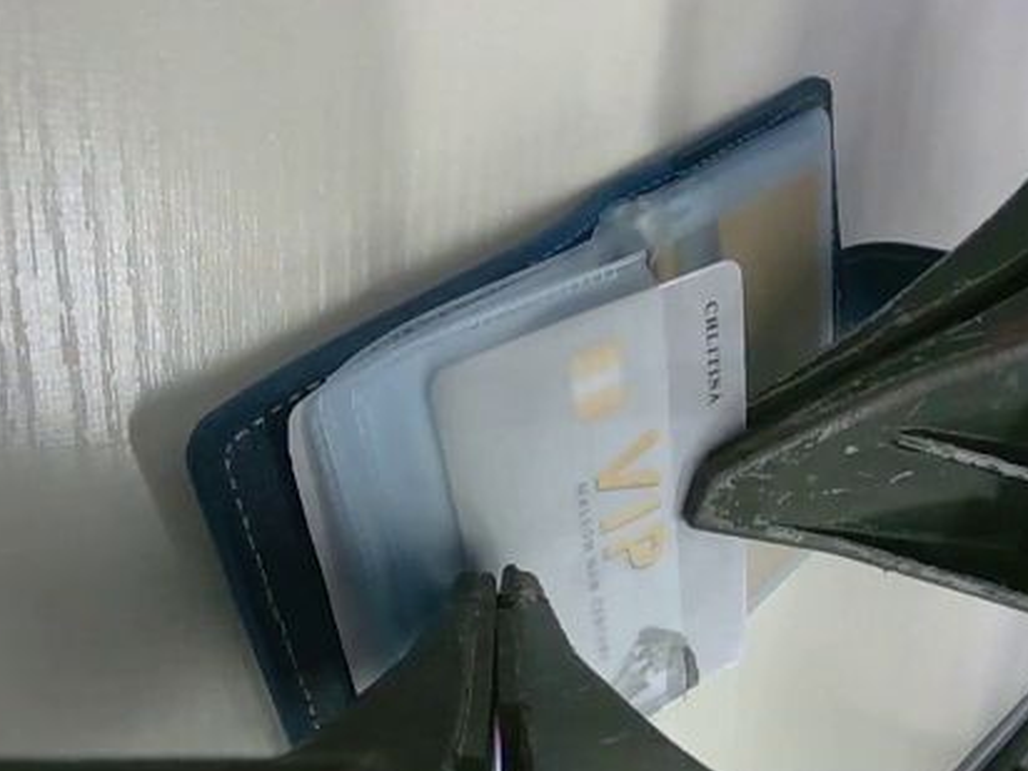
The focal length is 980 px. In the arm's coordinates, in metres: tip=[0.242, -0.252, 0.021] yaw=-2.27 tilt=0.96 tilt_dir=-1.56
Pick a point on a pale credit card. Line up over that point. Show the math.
Pale credit card: at (575, 430)
Spot straight below the gripper: (445, 575)
Offset right in the image: about 0.016 m
Offset up in the image: about 0.024 m
Image right, in the arm's axes = (cos(yaw), sin(yaw)) = (cos(-2.27), sin(-2.27)) = (-0.644, -0.765)
Image up, in the arm's axes = (-sin(yaw), cos(yaw)) = (0.765, -0.644)
Move = offset right * image right + offset up * image up = 0.016 * (-0.644, -0.765) + 0.024 * (0.765, -0.644) = (0.008, -0.028) m
New position = tip + move = (0.242, -0.252) + (0.008, -0.028) = (0.250, -0.280) m
Length of the move = sqrt(0.008^2 + (-0.028)^2) = 0.029 m
Lined up before moving (within 0.02 m)? 0.029 >= 0.02, so no
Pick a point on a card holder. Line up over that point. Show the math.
Card holder: at (238, 455)
Spot straight below the gripper: (445, 575)
Offset right in the image: about -0.039 m
Offset up in the image: about 0.030 m
Image right, in the arm's axes = (cos(yaw), sin(yaw)) = (cos(-2.27), sin(-2.27)) = (-0.644, -0.765)
Image up, in the arm's axes = (-sin(yaw), cos(yaw)) = (0.765, -0.644)
Move = offset right * image right + offset up * image up = -0.039 * (-0.644, -0.765) + 0.030 * (0.765, -0.644) = (0.048, 0.011) m
New position = tip + move = (0.242, -0.252) + (0.048, 0.011) = (0.290, -0.241) m
Length of the move = sqrt(0.048^2 + 0.011^2) = 0.049 m
Lined up before moving (within 0.02 m)? 0.049 >= 0.02, so no
